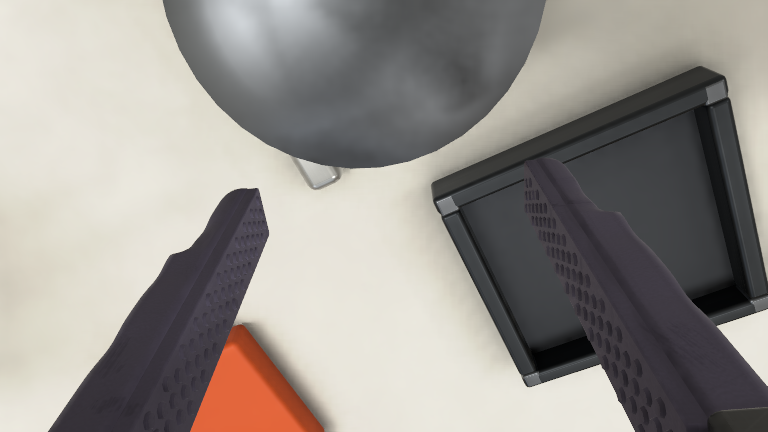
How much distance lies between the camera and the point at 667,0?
0.28 m

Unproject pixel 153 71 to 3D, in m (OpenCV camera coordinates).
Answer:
(-0.127, -0.080, 0.297)

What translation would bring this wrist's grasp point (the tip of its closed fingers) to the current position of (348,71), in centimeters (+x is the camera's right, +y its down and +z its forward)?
(-1.5, -4.5, 1.8)

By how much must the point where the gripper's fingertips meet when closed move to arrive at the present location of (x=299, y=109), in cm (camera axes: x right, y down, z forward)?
(-3.3, -3.3, 2.5)

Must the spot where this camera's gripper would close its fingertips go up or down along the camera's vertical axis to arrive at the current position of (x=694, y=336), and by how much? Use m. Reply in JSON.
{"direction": "down", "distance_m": 0.025}

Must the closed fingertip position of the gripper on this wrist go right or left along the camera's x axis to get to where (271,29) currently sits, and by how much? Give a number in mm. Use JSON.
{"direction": "left", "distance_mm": 40}

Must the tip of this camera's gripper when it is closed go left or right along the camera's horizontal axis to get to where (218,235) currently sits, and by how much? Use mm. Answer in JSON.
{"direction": "left", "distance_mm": 45}

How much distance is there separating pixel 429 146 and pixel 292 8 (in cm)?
6.9

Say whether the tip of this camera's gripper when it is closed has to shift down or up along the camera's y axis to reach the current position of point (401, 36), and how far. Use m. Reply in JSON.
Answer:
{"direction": "up", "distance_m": 0.055}

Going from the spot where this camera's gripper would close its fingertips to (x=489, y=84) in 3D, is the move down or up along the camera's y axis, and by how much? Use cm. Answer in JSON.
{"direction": "up", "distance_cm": 4.1}

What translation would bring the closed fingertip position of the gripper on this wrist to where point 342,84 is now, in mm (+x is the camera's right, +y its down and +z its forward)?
(-17, -41, 21)

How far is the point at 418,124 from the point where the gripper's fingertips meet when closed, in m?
0.04

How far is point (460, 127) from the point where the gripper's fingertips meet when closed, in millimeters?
49

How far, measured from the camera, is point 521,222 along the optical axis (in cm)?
32.7

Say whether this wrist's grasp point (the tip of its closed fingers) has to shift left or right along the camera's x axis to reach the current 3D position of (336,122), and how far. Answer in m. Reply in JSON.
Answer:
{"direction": "left", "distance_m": 0.020}

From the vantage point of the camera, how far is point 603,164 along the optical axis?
0.31m

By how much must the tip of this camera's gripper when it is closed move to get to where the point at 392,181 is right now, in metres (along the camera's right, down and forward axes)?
(0.003, -0.015, 0.157)

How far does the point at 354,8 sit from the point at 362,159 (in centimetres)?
5.5

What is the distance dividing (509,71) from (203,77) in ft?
0.36

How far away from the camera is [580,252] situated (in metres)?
0.12
